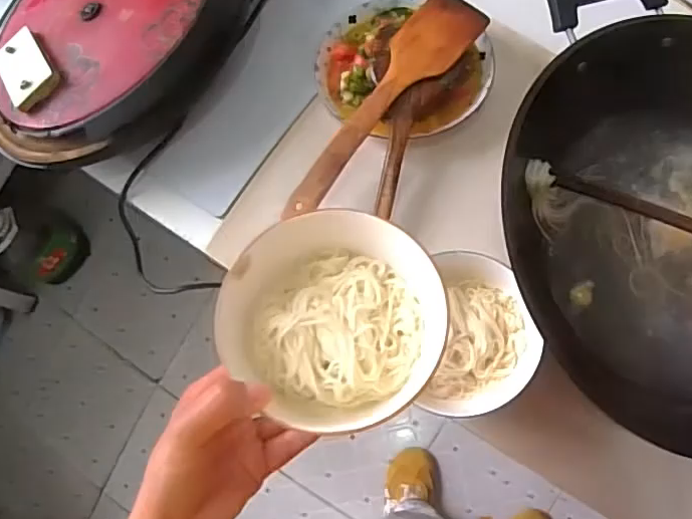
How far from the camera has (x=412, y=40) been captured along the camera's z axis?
0.581 metres

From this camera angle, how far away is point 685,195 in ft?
1.566

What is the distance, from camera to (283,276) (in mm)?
384

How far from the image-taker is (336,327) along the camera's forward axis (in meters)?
0.363

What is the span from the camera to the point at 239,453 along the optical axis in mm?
367

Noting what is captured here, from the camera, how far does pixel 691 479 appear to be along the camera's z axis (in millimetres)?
508

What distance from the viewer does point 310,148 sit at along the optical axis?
0.639 metres
